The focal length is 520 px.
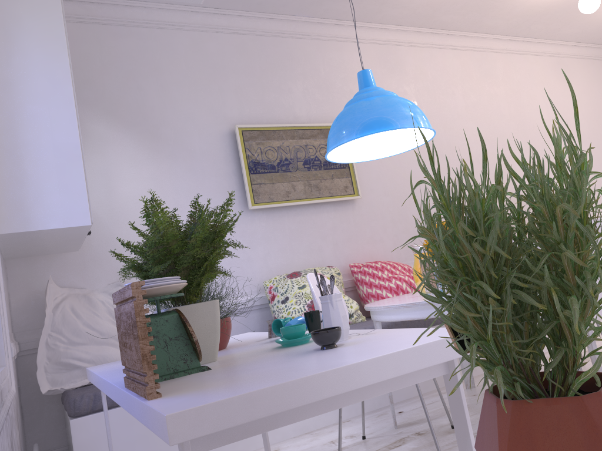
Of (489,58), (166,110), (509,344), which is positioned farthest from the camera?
(489,58)

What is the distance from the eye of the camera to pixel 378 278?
3752mm

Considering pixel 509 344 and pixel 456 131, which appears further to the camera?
pixel 456 131

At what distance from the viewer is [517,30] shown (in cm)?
526

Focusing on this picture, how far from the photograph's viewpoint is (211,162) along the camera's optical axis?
3711 mm

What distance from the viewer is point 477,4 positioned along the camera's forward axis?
4572mm

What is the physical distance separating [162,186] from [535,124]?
3.94 m

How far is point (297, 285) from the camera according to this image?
11.4 ft

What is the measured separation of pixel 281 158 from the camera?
3899 mm

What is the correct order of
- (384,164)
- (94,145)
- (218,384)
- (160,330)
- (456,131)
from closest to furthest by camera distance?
(218,384) < (160,330) < (94,145) < (384,164) < (456,131)

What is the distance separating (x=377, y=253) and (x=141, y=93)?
2145mm

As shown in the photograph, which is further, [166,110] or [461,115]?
[461,115]

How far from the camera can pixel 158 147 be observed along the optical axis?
11.7 feet

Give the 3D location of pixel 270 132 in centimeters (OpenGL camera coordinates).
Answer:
(-23, 70, -390)

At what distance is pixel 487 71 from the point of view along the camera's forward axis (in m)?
5.22

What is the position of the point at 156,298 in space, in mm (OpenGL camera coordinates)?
(-361, -182, -1299)

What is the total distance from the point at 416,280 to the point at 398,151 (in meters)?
0.72

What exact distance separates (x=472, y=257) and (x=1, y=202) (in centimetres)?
232

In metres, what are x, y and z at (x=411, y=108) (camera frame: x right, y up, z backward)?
(0.52, 0.55, -2.47)

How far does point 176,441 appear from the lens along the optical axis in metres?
0.85

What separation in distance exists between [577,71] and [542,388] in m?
6.53

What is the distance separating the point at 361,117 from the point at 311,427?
169 cm

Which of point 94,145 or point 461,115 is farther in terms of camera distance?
point 461,115
